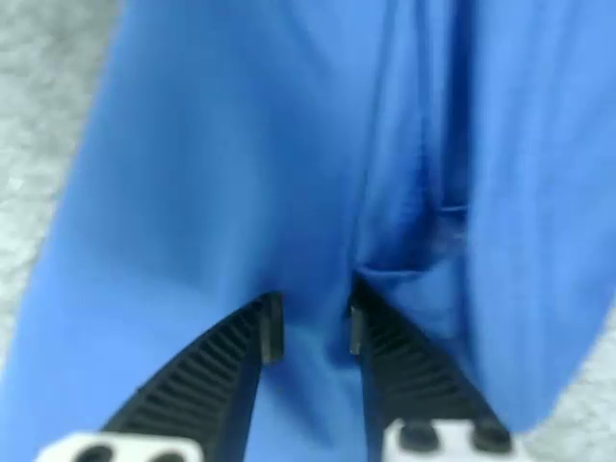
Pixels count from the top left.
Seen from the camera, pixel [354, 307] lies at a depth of 12 cm.
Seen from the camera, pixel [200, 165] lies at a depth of 12 cm.
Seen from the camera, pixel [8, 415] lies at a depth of 15 cm.
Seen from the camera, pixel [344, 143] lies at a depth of 11 cm.
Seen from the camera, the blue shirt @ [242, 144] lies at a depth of 12 cm.
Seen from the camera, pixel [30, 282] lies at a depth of 14 cm.
